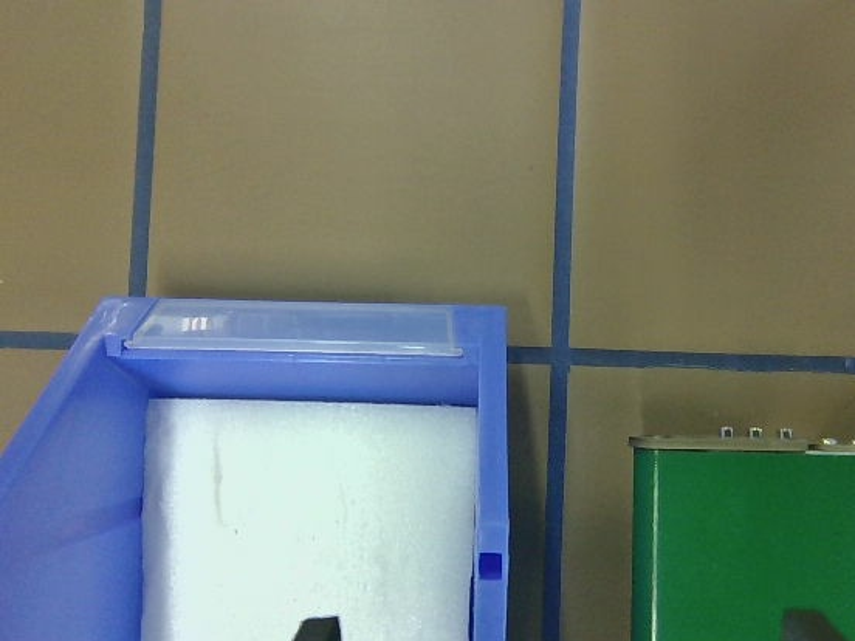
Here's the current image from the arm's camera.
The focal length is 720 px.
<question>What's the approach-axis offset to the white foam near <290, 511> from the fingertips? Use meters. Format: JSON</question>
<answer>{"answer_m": 0.208}</answer>
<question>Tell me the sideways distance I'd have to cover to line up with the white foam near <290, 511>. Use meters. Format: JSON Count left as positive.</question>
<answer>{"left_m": 0.123}</answer>
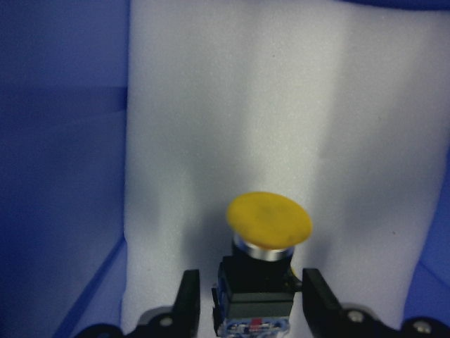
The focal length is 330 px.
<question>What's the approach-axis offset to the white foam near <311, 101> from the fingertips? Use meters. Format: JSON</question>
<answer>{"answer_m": 0.020}</answer>
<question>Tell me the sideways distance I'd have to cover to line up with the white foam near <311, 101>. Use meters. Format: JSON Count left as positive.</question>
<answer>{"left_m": -0.033}</answer>
